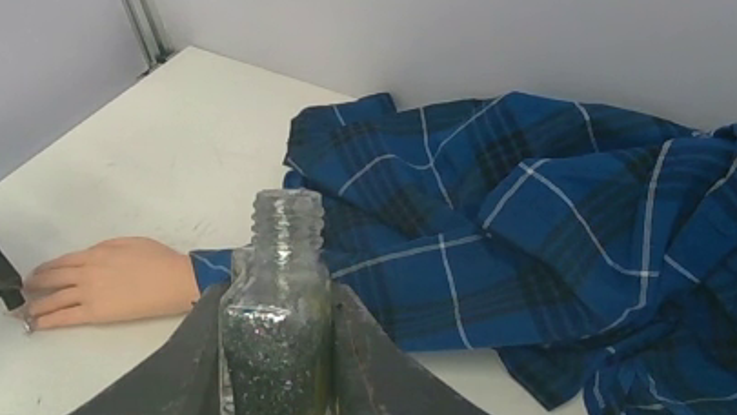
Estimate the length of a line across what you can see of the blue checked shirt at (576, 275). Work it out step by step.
True size ≈ 19.7 cm
Edges: (574, 393), (580, 104)
Apparent size = √((580 - 574)² + (393 - 104)²) = 289 px
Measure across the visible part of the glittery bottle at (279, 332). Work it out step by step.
True size ≈ 1.7 cm
Edges: (221, 332), (330, 332)
Apparent size = 330 - 221 = 109 px
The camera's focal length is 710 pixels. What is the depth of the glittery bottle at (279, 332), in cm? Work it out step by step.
Distance = focal length · true size / apparent size = 710 · 1.7 / 109 = 11.1 cm
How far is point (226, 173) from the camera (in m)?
0.706
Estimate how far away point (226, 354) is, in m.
0.112
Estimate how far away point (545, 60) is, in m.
0.553
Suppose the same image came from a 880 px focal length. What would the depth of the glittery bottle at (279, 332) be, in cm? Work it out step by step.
Distance = focal length · true size / apparent size = 880 · 1.7 / 109 = 13.7 cm
